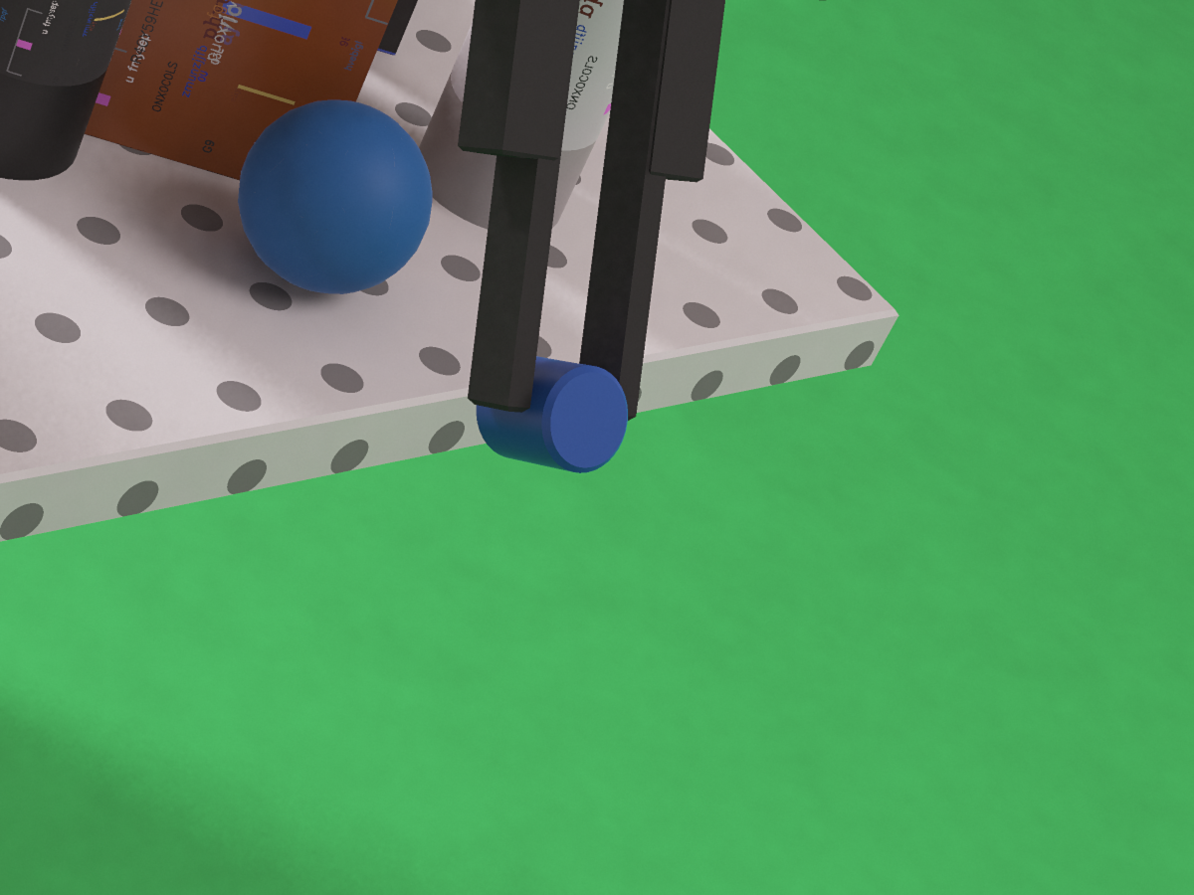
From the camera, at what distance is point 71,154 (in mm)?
1070

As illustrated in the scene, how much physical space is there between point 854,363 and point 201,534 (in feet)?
3.521

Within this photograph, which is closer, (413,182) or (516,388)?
(516,388)

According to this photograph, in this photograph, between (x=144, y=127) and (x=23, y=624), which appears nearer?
(x=144, y=127)

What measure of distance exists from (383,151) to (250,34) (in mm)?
75

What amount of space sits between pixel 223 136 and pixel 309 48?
1.89 inches

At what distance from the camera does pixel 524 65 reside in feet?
2.334

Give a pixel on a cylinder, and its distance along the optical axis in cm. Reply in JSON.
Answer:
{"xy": [561, 419], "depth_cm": 72.4}

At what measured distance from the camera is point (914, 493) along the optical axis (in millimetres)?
2638

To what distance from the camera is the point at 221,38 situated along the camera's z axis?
1075mm

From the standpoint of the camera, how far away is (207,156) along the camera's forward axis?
3.622 ft

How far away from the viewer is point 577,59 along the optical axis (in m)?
1.110

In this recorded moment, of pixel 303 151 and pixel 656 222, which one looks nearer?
pixel 656 222

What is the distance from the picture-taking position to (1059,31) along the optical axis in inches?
138.19

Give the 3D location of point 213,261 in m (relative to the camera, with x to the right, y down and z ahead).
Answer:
(-0.132, -0.064, 1.066)

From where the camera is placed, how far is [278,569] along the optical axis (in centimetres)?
222.9

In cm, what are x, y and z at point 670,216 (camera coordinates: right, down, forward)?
(2.9, -9.1, 121.2)

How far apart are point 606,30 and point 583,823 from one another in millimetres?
1118
